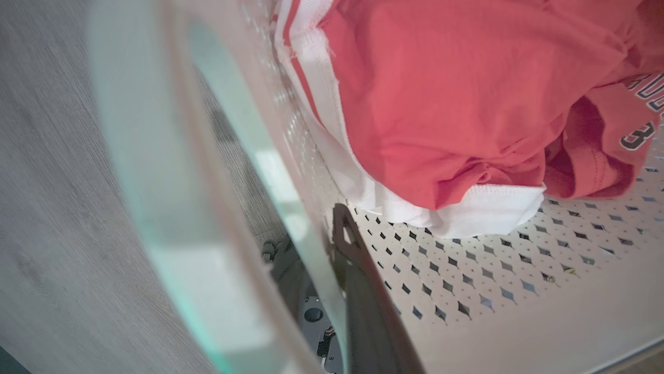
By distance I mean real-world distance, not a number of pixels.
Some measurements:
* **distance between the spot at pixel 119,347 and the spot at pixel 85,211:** 32.7cm
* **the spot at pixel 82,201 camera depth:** 41.8cm
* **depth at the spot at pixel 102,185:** 41.4cm
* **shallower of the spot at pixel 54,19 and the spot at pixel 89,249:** The spot at pixel 54,19
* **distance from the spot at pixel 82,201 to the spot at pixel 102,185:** 5.1cm
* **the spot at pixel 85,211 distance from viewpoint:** 42.4cm
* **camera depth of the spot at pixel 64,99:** 36.8cm
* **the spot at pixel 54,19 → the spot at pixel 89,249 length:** 37.7cm
